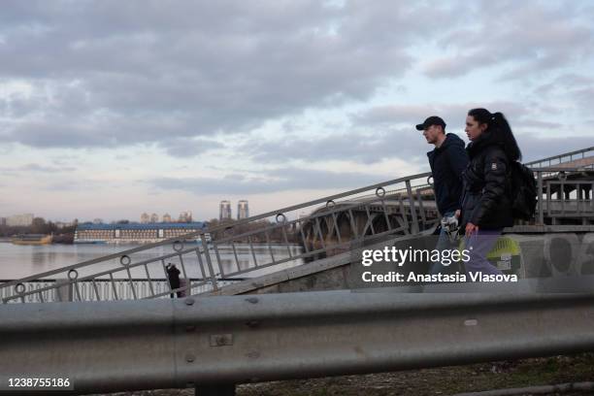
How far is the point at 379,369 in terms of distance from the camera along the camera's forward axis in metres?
3.04

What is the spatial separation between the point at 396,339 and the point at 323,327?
0.38m

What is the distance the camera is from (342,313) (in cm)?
298

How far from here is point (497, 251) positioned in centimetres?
453

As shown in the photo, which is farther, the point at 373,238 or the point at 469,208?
the point at 373,238

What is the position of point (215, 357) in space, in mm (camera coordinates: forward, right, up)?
(2865, -372, -734)

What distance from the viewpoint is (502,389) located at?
4.52 meters

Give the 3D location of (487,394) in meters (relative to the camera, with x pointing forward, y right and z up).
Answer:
(4.30, 1.32, -1.36)

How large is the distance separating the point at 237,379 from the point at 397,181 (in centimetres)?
540

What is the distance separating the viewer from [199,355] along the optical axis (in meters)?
2.85

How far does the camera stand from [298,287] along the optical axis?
7504 mm

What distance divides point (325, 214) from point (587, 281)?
14.4 feet

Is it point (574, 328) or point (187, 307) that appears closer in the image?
point (187, 307)

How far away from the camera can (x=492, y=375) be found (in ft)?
17.8

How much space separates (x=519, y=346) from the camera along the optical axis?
128 inches

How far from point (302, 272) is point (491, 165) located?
3.54 m

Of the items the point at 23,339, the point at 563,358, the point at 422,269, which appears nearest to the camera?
the point at 23,339

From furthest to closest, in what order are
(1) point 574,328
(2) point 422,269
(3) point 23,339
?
(2) point 422,269 > (1) point 574,328 > (3) point 23,339

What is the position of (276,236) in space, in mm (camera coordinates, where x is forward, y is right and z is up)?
(8883, -297, -546)

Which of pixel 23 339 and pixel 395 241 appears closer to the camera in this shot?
pixel 23 339

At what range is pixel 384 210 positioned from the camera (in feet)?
25.7

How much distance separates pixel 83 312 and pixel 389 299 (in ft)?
4.67

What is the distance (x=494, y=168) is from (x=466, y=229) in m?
0.47
